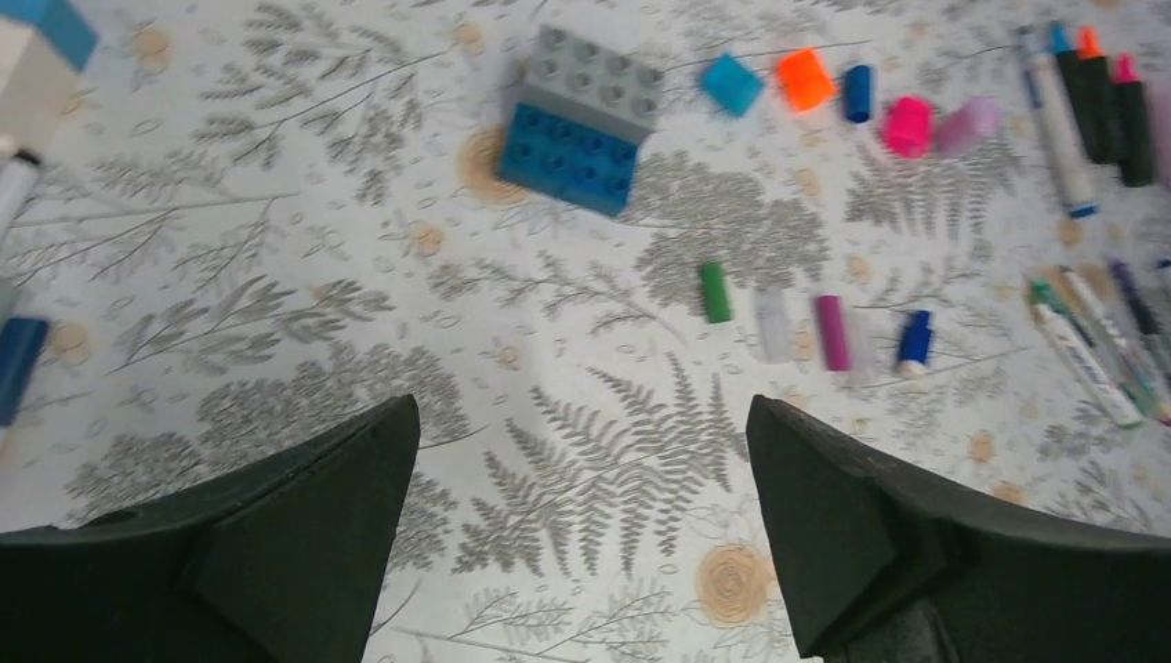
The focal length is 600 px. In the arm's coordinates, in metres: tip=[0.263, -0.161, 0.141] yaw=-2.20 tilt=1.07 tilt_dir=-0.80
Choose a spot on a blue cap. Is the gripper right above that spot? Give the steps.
Blue cap: at (859, 76)
Where the gripper would land: (501, 424)
Offset right in the picture ≈ 0.207 m
Offset up in the picture ≈ 0.207 m
Picture right, in the arm's axes = (cos(yaw), sin(yaw)) = (cos(-2.20), sin(-2.20)) = (-0.589, -0.808)
Picture up, in the arm's axes = (-sin(yaw), cos(yaw)) = (0.808, -0.589)
Move = offset right · picture right + offset up · picture up = 0.207 · (-0.589, -0.808) + 0.207 · (0.808, -0.589) = (0.045, -0.289) m
New position = tip + move = (0.263, -0.161) + (0.045, -0.289) = (0.308, -0.450) m
Length of the move = √(0.045² + (-0.289)²) = 0.292 m
Lined up (within 0.02 m)? 0.292 ≥ 0.02, so no
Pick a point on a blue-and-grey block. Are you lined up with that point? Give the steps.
Blue-and-grey block: at (591, 86)
Where the gripper would land: (501, 424)
Offset right in the picture ≈ 0.030 m
Offset up in the picture ≈ 0.151 m
Picture right, in the arm's axes = (cos(yaw), sin(yaw)) = (cos(-2.20), sin(-2.20)) = (-0.589, -0.808)
Picture up, in the arm's axes = (-sin(yaw), cos(yaw)) = (0.808, -0.589)
Move = offset right · picture right + offset up · picture up = 0.030 · (-0.589, -0.808) + 0.151 · (0.808, -0.589) = (0.104, -0.113) m
New position = tip + move = (0.263, -0.161) + (0.104, -0.113) = (0.367, -0.274) m
Length of the move = √(0.104² + (-0.113)²) = 0.154 m
Lined up (within 0.02 m)? 0.154 ≥ 0.02, so no
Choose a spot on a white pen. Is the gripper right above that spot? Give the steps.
White pen: at (1047, 89)
Where the gripper would land: (501, 424)
Offset right in the picture ≈ 0.363 m
Offset up in the picture ≈ 0.227 m
Picture right, in the arm's axes = (cos(yaw), sin(yaw)) = (cos(-2.20), sin(-2.20)) = (-0.589, -0.808)
Picture up, in the arm's axes = (-sin(yaw), cos(yaw)) = (0.808, -0.589)
Move = offset right · picture right + offset up · picture up = 0.363 · (-0.589, -0.808) + 0.227 · (0.808, -0.589) = (-0.030, -0.427) m
New position = tip + move = (0.263, -0.161) + (-0.030, -0.427) = (0.233, -0.588) m
Length of the move = √((-0.030)² + (-0.427)²) = 0.428 m
Lined up (within 0.02 m)? 0.428 ≥ 0.02, so no
